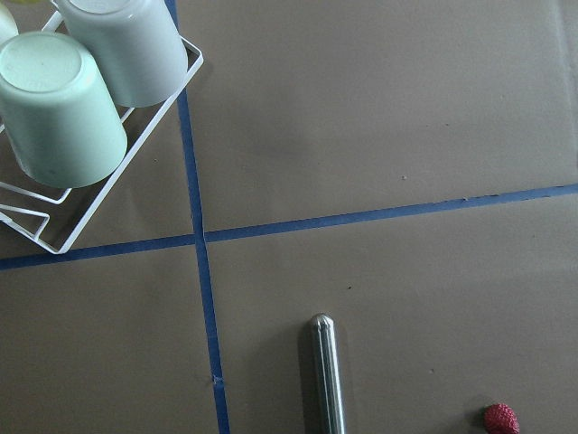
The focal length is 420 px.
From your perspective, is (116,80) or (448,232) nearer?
(116,80)

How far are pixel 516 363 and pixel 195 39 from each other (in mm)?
446

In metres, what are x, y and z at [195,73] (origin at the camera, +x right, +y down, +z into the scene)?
(-0.089, -0.139, 0.400)

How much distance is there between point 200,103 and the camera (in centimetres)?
39.9

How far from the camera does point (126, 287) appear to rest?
15.10 inches

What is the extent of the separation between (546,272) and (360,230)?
0.650 ft

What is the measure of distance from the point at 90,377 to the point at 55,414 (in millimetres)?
44

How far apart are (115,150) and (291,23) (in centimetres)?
22.2

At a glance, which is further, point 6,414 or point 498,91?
point 498,91

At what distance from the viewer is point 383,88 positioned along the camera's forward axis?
0.418 m

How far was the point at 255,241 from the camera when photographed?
0.397 metres

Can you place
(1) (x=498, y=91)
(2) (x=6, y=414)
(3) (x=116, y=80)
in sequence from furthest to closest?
(1) (x=498, y=91), (2) (x=6, y=414), (3) (x=116, y=80)

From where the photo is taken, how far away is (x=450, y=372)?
0.411m

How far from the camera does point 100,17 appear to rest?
0.246 m

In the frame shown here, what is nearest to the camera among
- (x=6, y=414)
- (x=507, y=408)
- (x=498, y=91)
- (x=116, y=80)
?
(x=116, y=80)

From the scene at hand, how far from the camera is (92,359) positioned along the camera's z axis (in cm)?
37.7

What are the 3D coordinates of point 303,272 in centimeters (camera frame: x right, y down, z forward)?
(1.4, 5.1, 40.1)

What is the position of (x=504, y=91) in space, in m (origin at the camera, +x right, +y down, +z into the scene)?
(0.221, -0.131, 0.431)

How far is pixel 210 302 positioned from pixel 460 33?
0.367 m

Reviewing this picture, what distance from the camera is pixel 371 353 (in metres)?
0.404

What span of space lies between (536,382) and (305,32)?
418mm

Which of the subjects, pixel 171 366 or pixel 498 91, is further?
pixel 498 91

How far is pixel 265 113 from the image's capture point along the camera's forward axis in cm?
40.5
